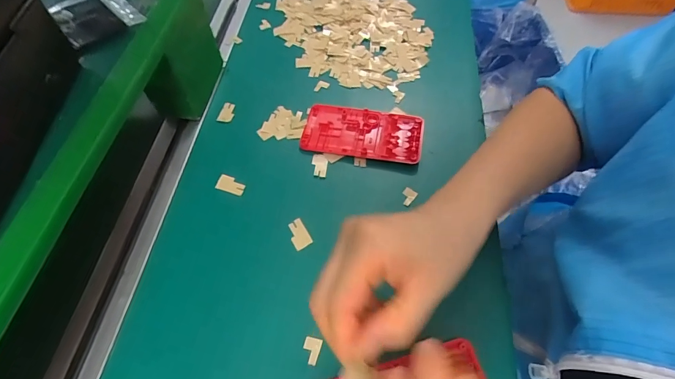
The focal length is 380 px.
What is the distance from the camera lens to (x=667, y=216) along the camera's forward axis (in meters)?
0.213

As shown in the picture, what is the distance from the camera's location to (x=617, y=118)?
0.267 m

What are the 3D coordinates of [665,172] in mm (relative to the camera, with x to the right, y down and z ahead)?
(203, -10, 225)

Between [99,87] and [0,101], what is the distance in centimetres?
6.4

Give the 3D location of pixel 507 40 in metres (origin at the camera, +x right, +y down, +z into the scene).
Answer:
(0.345, -0.303, 0.751)

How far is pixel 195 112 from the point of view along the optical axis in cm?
40.5

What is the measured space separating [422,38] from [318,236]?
0.281 m

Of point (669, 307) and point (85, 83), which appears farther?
point (85, 83)

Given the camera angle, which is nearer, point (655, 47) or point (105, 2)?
point (655, 47)

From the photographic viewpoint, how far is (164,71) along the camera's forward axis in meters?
0.354

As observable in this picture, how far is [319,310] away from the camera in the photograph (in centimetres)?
20.8

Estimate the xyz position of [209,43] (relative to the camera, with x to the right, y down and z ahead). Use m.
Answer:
(-0.139, -0.159, 0.421)

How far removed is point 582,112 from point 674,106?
0.089 m

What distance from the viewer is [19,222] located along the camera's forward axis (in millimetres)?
239

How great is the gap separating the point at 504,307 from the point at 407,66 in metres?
0.286

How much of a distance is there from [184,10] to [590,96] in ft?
1.196

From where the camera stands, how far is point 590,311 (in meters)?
0.215

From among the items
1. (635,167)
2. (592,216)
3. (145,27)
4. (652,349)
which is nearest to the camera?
(652,349)

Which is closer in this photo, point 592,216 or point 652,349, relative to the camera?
point 652,349

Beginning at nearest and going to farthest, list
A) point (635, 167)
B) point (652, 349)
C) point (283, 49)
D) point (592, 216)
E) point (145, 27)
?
point (652, 349) < point (635, 167) < point (592, 216) < point (145, 27) < point (283, 49)

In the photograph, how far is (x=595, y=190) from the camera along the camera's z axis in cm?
26.1

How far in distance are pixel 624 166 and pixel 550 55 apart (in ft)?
1.728

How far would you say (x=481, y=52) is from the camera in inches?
31.13
